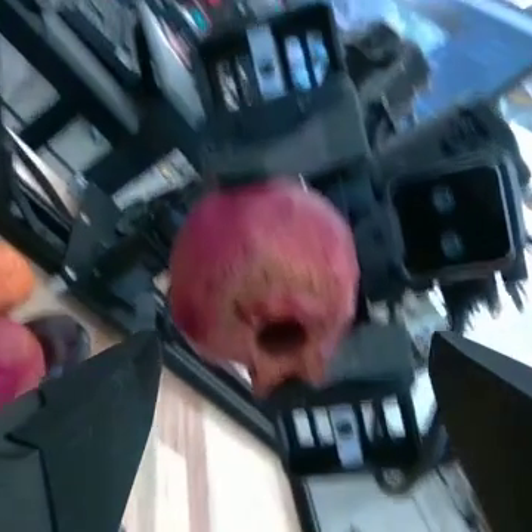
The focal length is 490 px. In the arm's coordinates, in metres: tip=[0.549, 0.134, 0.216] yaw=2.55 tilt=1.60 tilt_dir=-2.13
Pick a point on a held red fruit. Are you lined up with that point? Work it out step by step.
Held red fruit: at (262, 288)
Spot straight below the gripper: left of the image
Offset right in the image ≈ -0.019 m (measured parallel to the ground, though from here the point appears right of the landing spot)
Offset up in the image ≈ -0.009 m
Image right, in the arm's axes = (cos(yaw), sin(yaw)) = (cos(2.55), sin(2.55)) = (-0.830, 0.558)
Image up, in the arm's axes = (-sin(yaw), cos(yaw)) = (-0.558, -0.830)
Move = offset right × image right + offset up × image up = -0.019 × (-0.830, 0.558) + (-0.009) × (-0.558, -0.830) = (0.021, -0.003) m
New position = tip + move = (0.549, 0.134) + (0.021, -0.003) = (0.570, 0.131) m
Length of the move = √(0.021² + (-0.003)²) = 0.021 m
Lined up (within 0.02 m)? 0.021 ≥ 0.02, so no
